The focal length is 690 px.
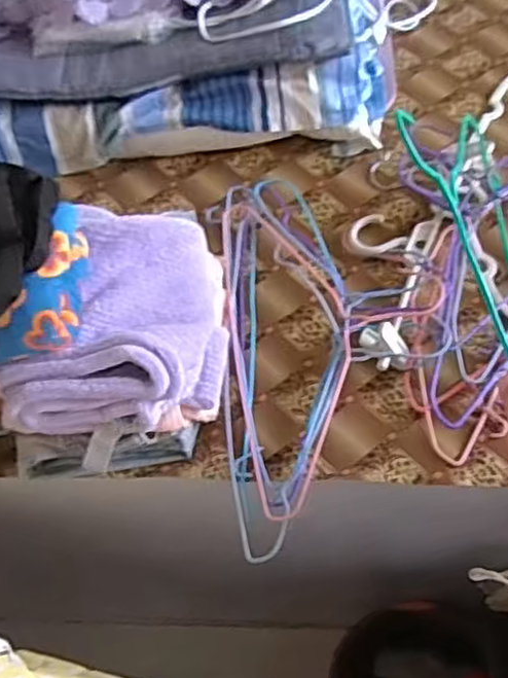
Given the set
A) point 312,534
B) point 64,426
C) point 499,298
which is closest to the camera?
point 64,426

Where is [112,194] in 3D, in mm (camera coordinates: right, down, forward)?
(-156, -156, 909)

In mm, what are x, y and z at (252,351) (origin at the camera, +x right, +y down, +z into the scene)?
(4, 20, 739)

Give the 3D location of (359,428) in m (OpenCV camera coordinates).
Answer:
(0.107, 0.093, 0.675)

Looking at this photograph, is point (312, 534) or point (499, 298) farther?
point (312, 534)

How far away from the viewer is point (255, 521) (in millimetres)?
621

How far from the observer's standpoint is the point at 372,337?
0.702 metres

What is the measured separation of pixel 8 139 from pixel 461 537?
2.631 feet

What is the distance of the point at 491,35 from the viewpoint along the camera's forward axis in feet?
3.189

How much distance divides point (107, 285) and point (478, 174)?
43.5 cm

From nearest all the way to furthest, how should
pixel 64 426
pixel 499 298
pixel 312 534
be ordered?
pixel 64 426
pixel 499 298
pixel 312 534

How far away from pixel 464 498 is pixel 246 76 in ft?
2.089

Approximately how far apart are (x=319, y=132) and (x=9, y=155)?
1.212 ft

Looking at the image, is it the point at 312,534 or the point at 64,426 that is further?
the point at 312,534

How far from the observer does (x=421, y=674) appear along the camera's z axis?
1.133 meters

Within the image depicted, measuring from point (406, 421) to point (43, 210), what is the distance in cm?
36.3

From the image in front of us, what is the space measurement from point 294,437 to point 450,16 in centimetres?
67.3

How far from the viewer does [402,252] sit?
771 millimetres

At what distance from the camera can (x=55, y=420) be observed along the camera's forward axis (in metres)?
0.634

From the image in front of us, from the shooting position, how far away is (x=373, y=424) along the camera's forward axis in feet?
2.218

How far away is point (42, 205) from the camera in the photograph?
0.617m

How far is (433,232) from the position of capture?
0.776 metres
